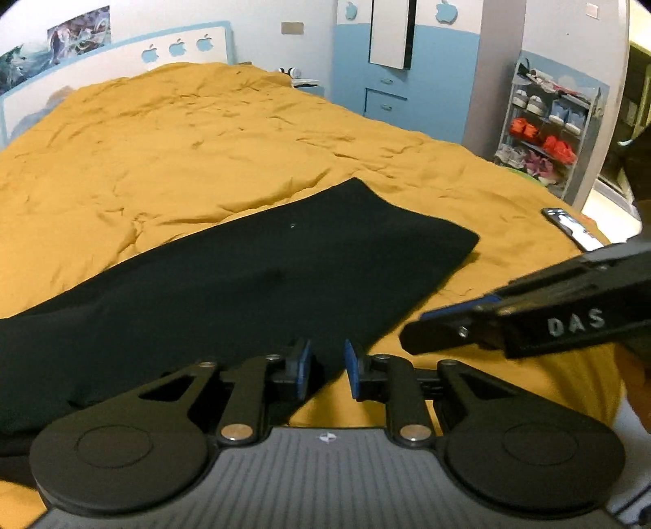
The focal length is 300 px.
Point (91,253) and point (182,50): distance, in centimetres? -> 176.9 centimetres.
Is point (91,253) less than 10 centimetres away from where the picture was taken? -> No.
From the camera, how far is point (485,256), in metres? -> 0.270 metres.
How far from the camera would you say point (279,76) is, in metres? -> 1.223 metres.
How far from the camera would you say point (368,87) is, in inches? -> 69.3 inches.
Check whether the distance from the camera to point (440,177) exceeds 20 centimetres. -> Yes.
